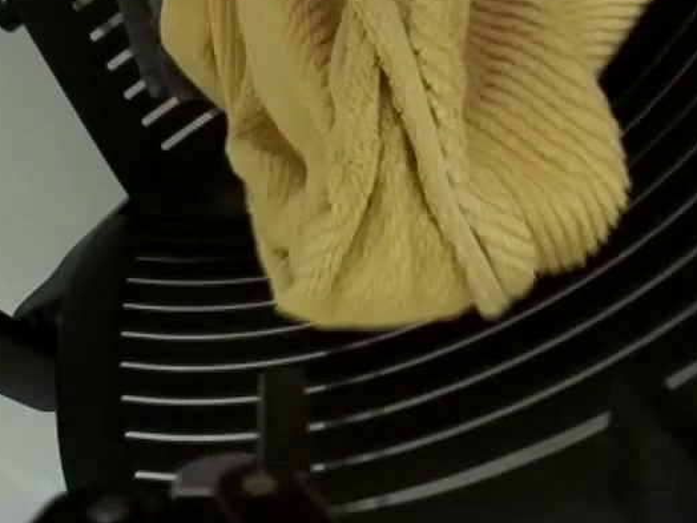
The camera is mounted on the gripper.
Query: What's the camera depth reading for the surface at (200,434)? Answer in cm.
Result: 53.4
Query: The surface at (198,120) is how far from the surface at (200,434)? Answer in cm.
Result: 35.5
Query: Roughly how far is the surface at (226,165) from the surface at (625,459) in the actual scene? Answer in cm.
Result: 64.9
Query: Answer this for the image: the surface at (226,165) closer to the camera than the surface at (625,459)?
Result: No
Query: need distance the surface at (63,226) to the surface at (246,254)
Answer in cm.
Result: 80.0
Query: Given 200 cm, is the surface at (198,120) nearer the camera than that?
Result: Yes
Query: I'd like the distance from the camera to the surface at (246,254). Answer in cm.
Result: 70.2
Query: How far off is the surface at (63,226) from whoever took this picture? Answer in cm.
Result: 142.1
